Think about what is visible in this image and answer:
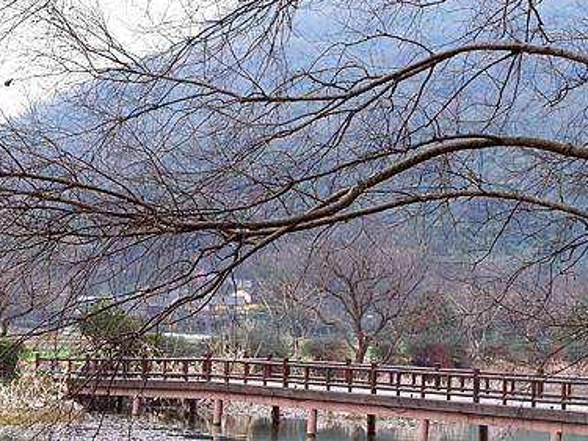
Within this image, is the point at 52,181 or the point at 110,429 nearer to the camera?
the point at 52,181

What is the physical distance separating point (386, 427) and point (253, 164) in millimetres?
28188

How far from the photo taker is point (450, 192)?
4522 mm

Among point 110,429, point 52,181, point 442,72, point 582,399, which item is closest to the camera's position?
point 52,181

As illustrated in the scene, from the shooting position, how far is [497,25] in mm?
5913

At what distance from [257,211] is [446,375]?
22.3 meters

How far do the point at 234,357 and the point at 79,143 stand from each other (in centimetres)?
3152

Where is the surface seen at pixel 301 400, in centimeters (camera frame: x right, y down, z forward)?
(19, 429, 2755)

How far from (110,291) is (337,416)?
3126cm

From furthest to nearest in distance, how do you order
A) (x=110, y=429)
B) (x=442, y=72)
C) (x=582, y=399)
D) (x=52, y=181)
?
(x=110, y=429) > (x=582, y=399) > (x=442, y=72) > (x=52, y=181)

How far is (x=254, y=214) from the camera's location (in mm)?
4938

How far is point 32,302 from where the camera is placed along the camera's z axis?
4.38m

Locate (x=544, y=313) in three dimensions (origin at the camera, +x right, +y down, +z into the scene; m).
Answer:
(1.37, 0.50, 6.33)

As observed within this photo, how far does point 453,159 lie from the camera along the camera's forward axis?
5.44 metres

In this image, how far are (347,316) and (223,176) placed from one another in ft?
135

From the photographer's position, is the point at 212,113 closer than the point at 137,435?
Yes

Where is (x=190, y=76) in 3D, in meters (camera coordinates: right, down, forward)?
(-0.43, -0.60, 4.80)

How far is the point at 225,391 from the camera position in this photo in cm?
2909

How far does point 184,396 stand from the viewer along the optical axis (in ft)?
97.2

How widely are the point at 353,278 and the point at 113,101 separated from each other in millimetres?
35425

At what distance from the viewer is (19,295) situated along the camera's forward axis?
5011 millimetres

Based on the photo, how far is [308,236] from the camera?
7418 millimetres

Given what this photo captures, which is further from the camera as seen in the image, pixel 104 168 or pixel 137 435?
pixel 137 435
